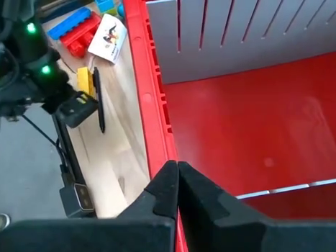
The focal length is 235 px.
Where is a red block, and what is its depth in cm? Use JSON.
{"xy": [76, 32], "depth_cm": 44.5}
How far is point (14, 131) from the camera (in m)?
1.27
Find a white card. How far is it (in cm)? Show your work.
Location: (107, 36)
Endpoints: (101, 57), (118, 19)
Size in pixels = √((118 - 101)² + (57 - 19)²) = 42 px
Actual size ≈ 7.8 cm
Depth = focal length · actual size / size in pixels = 235 · 7.8 / 42 = 43.6 cm
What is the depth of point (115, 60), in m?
0.46
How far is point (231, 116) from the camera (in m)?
0.35
